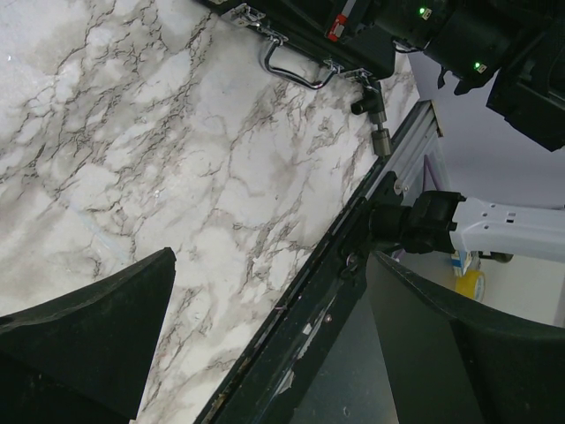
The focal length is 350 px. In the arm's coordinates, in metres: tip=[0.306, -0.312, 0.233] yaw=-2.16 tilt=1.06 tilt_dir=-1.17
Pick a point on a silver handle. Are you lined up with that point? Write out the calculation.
Silver handle: at (296, 66)
Where the gripper would land if lowered vertically: (107, 228)
Error right in the image: about 0.228 m
Error up in the image: about 0.195 m
Image right, in the arm's axes = (cos(yaw), sin(yaw)) = (cos(-2.16), sin(-2.16)) = (-0.556, -0.831)
Image up, in the arm's axes = (-sin(yaw), cos(yaw)) = (0.831, -0.556)
Move = error right * image right + error up * image up = 0.228 * (-0.556, -0.831) + 0.195 * (0.831, -0.556) = (0.035, -0.298) m
Target = tip + move = (0.306, -0.312) + (0.035, -0.298) = (0.341, -0.610) m
Distance to move = sqrt(0.035^2 + (-0.298)^2) = 0.300 m
Lined up (within 0.02 m)? 0.300 >= 0.02, so no
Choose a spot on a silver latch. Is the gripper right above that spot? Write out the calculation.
Silver latch: at (357, 74)
Where the gripper would land if lowered vertically: (107, 228)
Error right in the image: about 0.321 m
Error up in the image: about 0.199 m
Image right, in the arm's axes = (cos(yaw), sin(yaw)) = (cos(-2.16), sin(-2.16)) = (-0.556, -0.831)
Image up, in the arm's axes = (-sin(yaw), cos(yaw)) = (0.831, -0.556)
Move = error right * image right + error up * image up = 0.321 * (-0.556, -0.831) + 0.199 * (0.831, -0.556) = (-0.013, -0.377) m
Target = tip + move = (0.306, -0.312) + (-0.013, -0.377) = (0.293, -0.689) m
Distance to move = sqrt((-0.013)^2 + (-0.377)^2) = 0.377 m
Lined up (within 0.02 m)? 0.377 >= 0.02, so no
